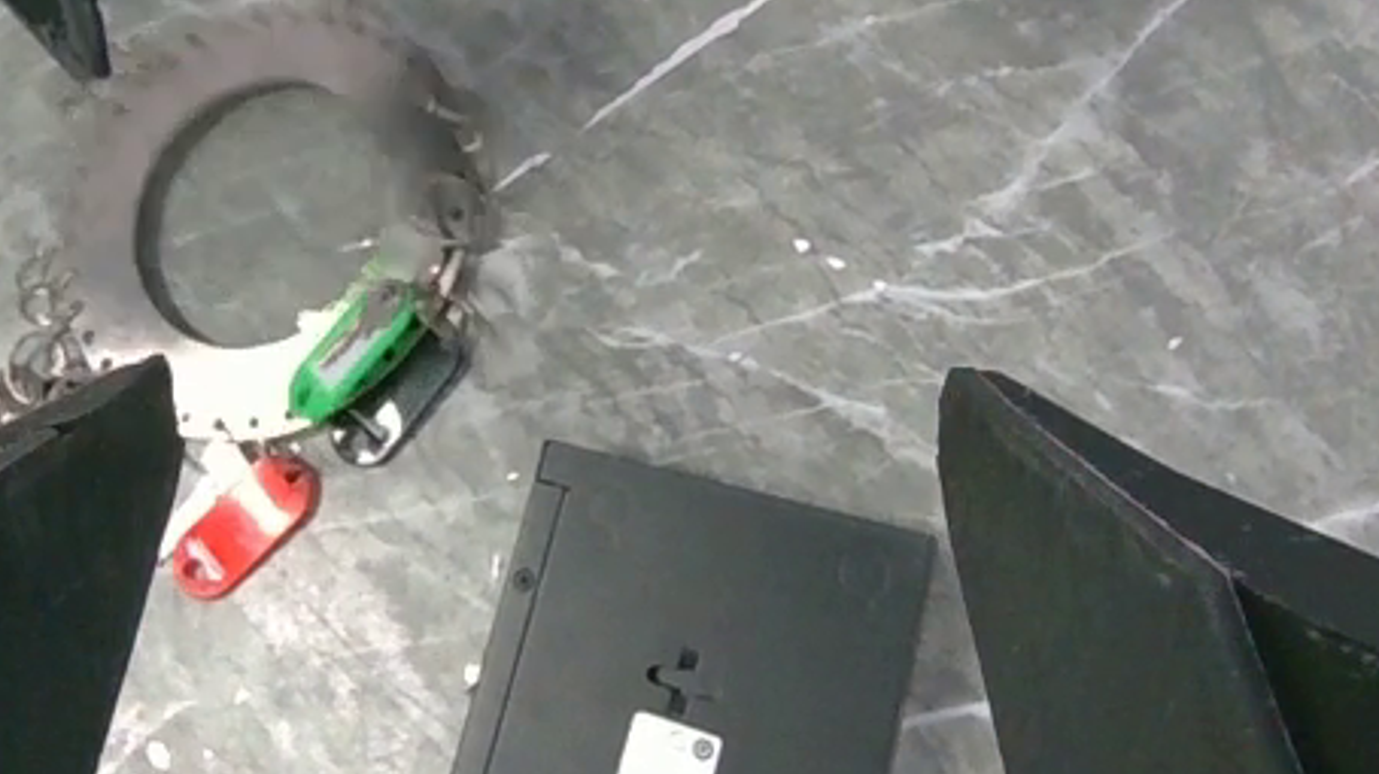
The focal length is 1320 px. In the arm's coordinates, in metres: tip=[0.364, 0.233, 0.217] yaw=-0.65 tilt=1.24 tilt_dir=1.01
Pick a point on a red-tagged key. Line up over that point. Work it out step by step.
Red-tagged key: pixel (268, 505)
Where the gripper would land: (786, 573)
Offset right in the picture ≈ -0.149 m
Offset up in the picture ≈ 0.026 m
Picture right, in the arm's axes = (cos(yaw), sin(yaw)) = (cos(-0.65), sin(-0.65)) = (0.796, -0.605)
Picture up, in the arm's axes = (-sin(yaw), cos(yaw)) = (0.605, 0.796)
Move = offset right × picture right + offset up × picture up = -0.149 × (0.796, -0.605) + 0.026 × (0.605, 0.796) = (-0.103, 0.111) m
New position = tip + move = (0.364, 0.233) + (-0.103, 0.111) = (0.261, 0.344) m
Distance to move = √((-0.103)² + 0.111²) = 0.151 m
Lined up before the move (within 0.02 m)? 0.151 ≥ 0.02, so no
